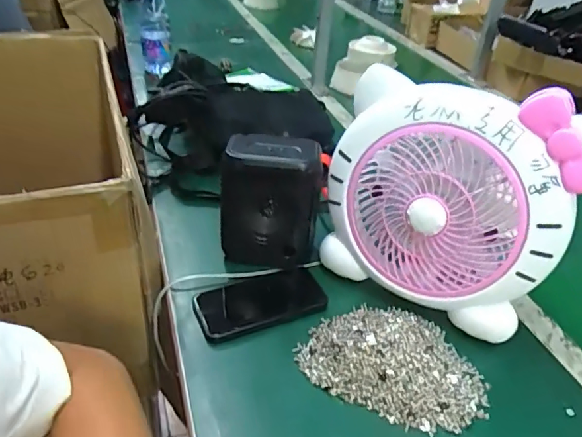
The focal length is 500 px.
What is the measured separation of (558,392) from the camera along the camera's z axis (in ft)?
1.70

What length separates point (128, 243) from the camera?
0.54 metres

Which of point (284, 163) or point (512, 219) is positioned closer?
point (512, 219)

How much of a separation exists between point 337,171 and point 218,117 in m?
0.26

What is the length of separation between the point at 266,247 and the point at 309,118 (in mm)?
291

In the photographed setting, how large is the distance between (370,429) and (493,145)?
290mm

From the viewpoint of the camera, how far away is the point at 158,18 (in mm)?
959

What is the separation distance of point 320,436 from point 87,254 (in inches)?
11.59

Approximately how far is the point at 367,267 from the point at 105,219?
29.8 centimetres

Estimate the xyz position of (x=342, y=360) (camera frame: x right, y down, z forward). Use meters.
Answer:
(0.052, 0.143, 0.505)

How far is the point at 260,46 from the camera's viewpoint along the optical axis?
4.092ft

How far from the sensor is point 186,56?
785mm

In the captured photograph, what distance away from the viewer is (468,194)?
499mm

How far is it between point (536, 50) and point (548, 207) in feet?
2.36

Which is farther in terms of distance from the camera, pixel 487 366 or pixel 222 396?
pixel 487 366

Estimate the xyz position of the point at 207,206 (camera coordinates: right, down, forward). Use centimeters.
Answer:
(-11.9, -1.7, 71.7)

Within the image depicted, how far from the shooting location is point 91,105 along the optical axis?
2.779 feet

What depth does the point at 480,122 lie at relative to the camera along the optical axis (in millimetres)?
477

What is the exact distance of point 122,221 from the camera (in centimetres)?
51.5

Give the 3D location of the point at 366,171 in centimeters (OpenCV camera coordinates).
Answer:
(8.1, -5.0, 53.7)

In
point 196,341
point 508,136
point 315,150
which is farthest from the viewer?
point 315,150

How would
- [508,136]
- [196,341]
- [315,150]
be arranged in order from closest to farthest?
[508,136], [196,341], [315,150]

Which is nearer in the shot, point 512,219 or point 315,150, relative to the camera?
point 512,219
